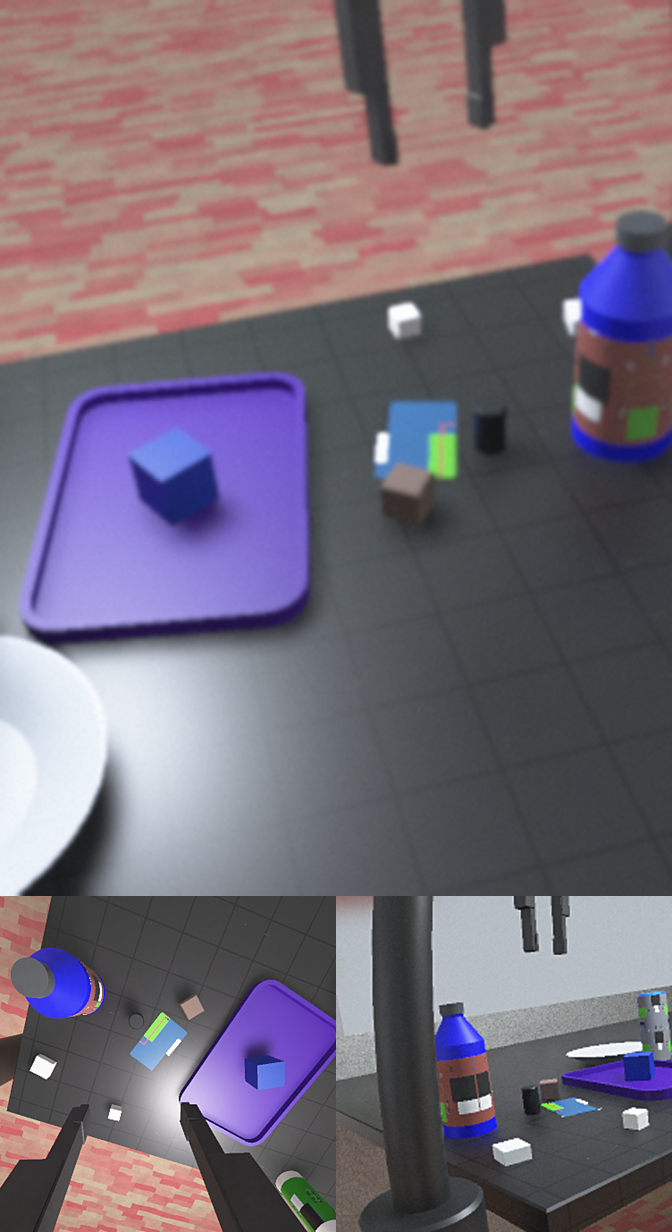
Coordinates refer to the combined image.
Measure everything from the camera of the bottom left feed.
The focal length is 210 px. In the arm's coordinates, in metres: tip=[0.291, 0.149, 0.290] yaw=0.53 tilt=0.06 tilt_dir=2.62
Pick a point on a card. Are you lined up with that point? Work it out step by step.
Card: pixel (158, 1043)
Going straight down, the gripper lands at: (138, 1051)
Error right in the picture ≈ 0.034 m
Error up in the picture ≈ 0.014 m
Picture right, in the arm's axes = (cos(yaw), sin(yaw)) = (cos(0.53), sin(0.53)) = (0.863, 0.506)
Picture up, in the arm's axes = (-sin(yaw), cos(yaw)) = (-0.506, 0.863)
Move = error right * picture right + error up * picture up = 0.034 * (0.863, 0.506) + 0.014 * (-0.506, 0.863) = (0.022, 0.029) m
Goal = tip + move = (0.291, 0.149) + (0.022, 0.029) = (0.313, 0.178) m
Length of the move = sqrt(0.022^2 + 0.029^2) = 0.036 m
Lined up (within 0.02 m)? 0.036 >= 0.02, so no
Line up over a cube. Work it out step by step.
Cube: pixel (190, 1007)
Going straight down, the gripper lands at: (138, 1051)
Error right in the picture ≈ 0.078 m
Error up in the picture ≈ 0.070 m
Picture right, in the arm's axes = (cos(yaw), sin(yaw)) = (cos(0.53), sin(0.53)) = (0.863, 0.506)
Picture up, in the arm's axes = (-sin(yaw), cos(yaw)) = (-0.506, 0.863)
Move = error right * picture right + error up * picture up = 0.078 * (0.863, 0.506) + 0.070 * (-0.506, 0.863) = (0.032, 0.100) m
Goal = tip + move = (0.291, 0.149) + (0.032, 0.100) = (0.323, 0.249) m
Length of the move = sqrt(0.032^2 + 0.100^2) = 0.105 m
Lined up already (within 0.02 m)? 0.105 >= 0.02, so no
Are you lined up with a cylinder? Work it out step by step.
Cylinder: pixel (136, 1021)
Going straight down, the gripper lands at: (138, 1051)
Error right in the picture ≈ -0.001 m
Error up in the picture ≈ 0.052 m
Picture right, in the arm's axes = (cos(yaw), sin(yaw)) = (cos(0.53), sin(0.53)) = (0.863, 0.506)
Picture up, in the arm's axes = (-sin(yaw), cos(yaw)) = (-0.506, 0.863)
Move = error right * picture right + error up * picture up = -0.001 * (0.863, 0.506) + 0.052 * (-0.506, 0.863) = (-0.027, 0.044) m
Goal = tip + move = (0.291, 0.149) + (-0.027, 0.044) = (0.264, 0.193) m
Length of the move = sqrt((-0.027)^2 + 0.044^2) = 0.052 m
Lined up (within 0.02 m)? 0.052 >= 0.02, so no
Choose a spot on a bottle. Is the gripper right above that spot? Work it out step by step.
Bottle: pixel (60, 984)
Going straight down, the gripper lands at: (138, 1051)
Error right in the picture ≈ -0.067 m
Error up in the picture ≈ 0.093 m
Picture right, in the arm's axes = (cos(yaw), sin(yaw)) = (cos(0.53), sin(0.53)) = (0.863, 0.506)
Picture up, in the arm's axes = (-sin(yaw), cos(yaw)) = (-0.506, 0.863)
Move = error right * picture right + error up * picture up = -0.067 * (0.863, 0.506) + 0.093 * (-0.506, 0.863) = (-0.105, 0.046) m
Goal = tip + move = (0.291, 0.149) + (-0.105, 0.046) = (0.186, 0.195) m
Length of the move = sqrt((-0.105)^2 + 0.046^2) = 0.115 m
Lined up (within 0.02 m)? 0.115 >= 0.02, so no
